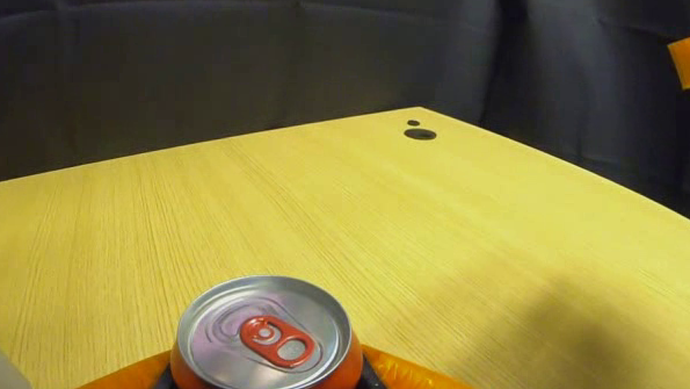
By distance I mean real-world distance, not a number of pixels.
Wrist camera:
Give an estimate of the distance between point 131,254 and point 96,116. Say it as you would aloud.
two hundred fifty-eight millimetres

I want to know how far point 245,59 is from the camera. Say it as you would aloud.
four hundred ninety-three millimetres

Is it point 95,164 or point 235,350 that's closer to the camera?
point 235,350

Distance from camera: which is greater, point 371,44 or point 275,233?
point 371,44

Which is the more distant of point 131,254 and point 96,116?
point 96,116

How far off is point 275,233 from point 95,164? Say it as you would aloud.
three hundred fifteen millimetres

I'm wondering how far point 371,44 is from point 245,59. Say it as you would aloud.
two hundred forty-three millimetres

